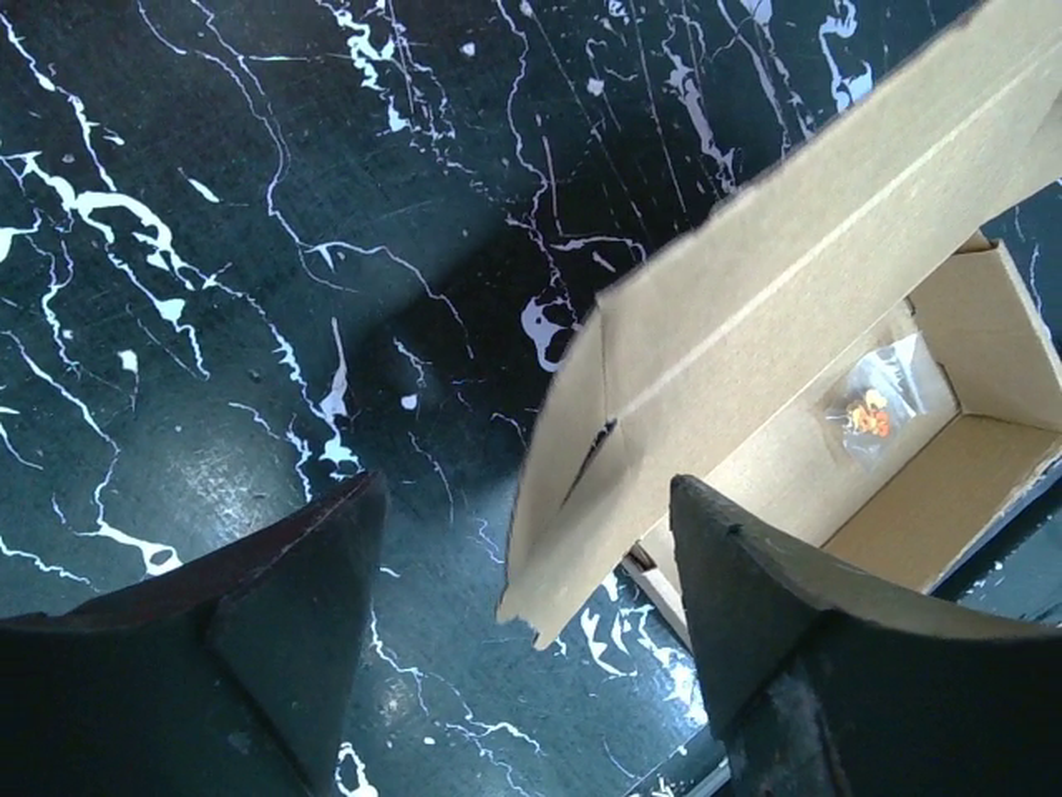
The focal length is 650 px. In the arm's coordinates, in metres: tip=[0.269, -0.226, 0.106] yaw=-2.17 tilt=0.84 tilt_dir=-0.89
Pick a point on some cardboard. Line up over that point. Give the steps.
Cardboard: at (727, 331)
Where the gripper would land: (525, 488)
Offset right in the image: about 0.046 m
Offset up in the image: about 0.037 m
Image right, in the arm's axes = (cos(yaw), sin(yaw)) = (cos(-2.17), sin(-2.17)) = (-0.564, -0.826)
Image up, in the arm's axes = (-sin(yaw), cos(yaw)) = (0.826, -0.564)
Move = offset right * image right + offset up * image up = 0.046 * (-0.564, -0.826) + 0.037 * (0.826, -0.564) = (0.005, -0.059) m
Target = tip + move = (0.269, -0.226) + (0.005, -0.059) = (0.274, -0.285) m
Length of the move = sqrt(0.005^2 + (-0.059)^2) = 0.059 m
Lined up already (within 0.02 m)? 0.059 >= 0.02, so no
